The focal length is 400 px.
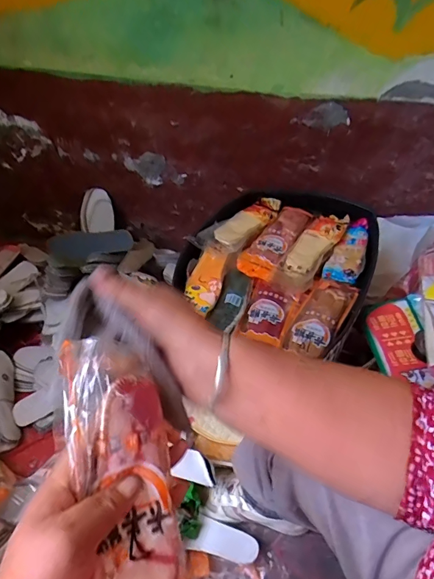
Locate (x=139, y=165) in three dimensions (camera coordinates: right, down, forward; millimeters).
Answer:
(-220, -352, 1129)

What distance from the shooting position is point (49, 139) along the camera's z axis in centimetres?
109.6

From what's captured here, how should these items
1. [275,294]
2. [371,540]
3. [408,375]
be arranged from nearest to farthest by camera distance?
[371,540] < [408,375] < [275,294]

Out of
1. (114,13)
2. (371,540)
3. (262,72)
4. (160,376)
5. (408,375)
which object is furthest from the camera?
(262,72)

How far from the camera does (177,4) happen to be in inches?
35.15

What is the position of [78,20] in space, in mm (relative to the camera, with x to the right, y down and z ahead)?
(-317, -616, 911)

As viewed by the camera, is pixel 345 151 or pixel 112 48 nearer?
pixel 112 48

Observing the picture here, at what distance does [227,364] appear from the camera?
0.307 m

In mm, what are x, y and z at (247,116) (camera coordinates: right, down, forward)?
(76, -436, 1001)

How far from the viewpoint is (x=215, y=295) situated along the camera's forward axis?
758mm

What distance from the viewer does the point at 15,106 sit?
103.3cm

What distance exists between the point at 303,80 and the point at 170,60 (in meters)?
0.332

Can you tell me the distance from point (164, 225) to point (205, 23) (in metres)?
0.551

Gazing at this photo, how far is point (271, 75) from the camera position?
1.008 meters

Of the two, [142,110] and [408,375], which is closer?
[408,375]

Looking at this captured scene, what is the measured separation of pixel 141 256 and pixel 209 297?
42.6 centimetres

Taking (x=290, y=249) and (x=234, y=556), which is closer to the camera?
(x=234, y=556)

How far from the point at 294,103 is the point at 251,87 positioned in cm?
12.9

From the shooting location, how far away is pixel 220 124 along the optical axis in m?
1.030

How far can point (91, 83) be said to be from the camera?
97.1 centimetres

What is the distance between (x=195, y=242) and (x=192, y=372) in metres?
0.549

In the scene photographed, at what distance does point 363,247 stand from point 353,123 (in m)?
0.382

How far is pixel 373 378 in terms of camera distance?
326 millimetres
